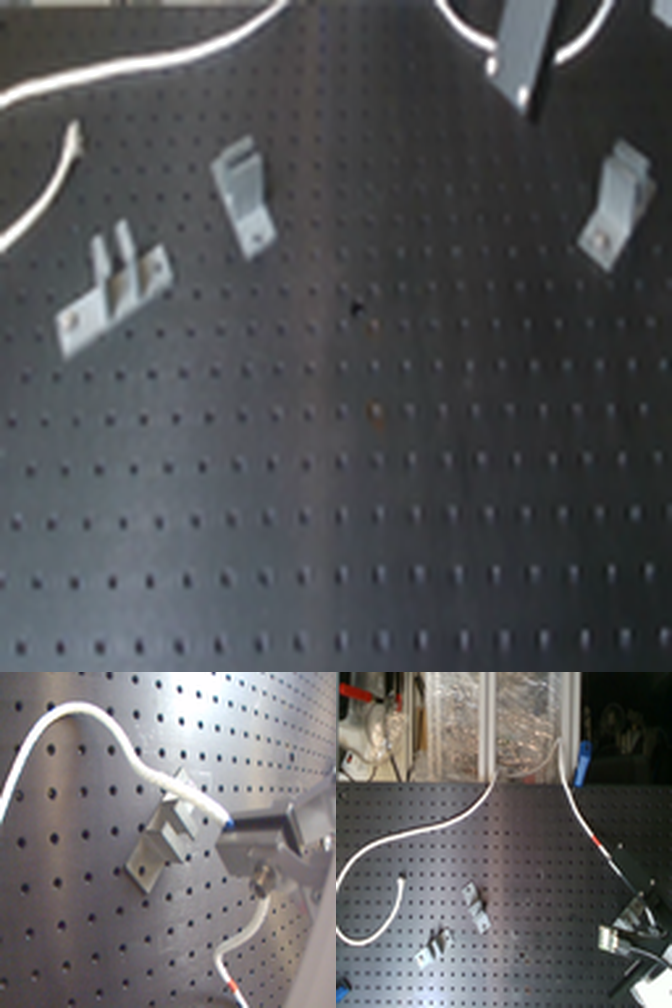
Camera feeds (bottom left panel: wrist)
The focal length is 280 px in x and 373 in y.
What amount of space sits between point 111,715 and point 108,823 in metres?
0.068

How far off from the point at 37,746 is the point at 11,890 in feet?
0.256

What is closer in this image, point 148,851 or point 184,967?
point 148,851

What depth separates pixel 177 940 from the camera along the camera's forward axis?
25.3 cm

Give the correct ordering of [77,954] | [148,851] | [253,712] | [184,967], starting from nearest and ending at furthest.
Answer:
[77,954], [148,851], [184,967], [253,712]

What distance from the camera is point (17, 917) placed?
170 millimetres

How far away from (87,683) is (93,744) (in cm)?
3.7

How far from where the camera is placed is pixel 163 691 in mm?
238

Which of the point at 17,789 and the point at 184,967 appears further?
the point at 184,967

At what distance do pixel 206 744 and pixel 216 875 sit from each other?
0.101m

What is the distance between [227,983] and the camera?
10.92 inches

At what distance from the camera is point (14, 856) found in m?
0.169

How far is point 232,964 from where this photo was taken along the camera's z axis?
0.988ft

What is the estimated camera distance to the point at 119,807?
216 millimetres

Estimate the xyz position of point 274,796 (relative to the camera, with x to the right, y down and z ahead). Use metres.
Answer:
(0.135, -0.045, 0.342)

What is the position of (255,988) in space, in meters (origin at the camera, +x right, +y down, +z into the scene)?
(0.112, 0.145, 0.332)

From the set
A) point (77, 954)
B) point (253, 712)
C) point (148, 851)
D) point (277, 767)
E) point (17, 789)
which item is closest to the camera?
point (17, 789)

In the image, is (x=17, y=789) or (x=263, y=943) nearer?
(x=17, y=789)

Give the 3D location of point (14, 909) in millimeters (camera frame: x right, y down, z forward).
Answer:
(-108, 35, 169)

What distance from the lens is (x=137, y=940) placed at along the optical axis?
0.228m

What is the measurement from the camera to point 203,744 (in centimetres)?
26.7

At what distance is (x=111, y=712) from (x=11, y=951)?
16.2cm

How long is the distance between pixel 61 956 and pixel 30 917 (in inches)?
1.31
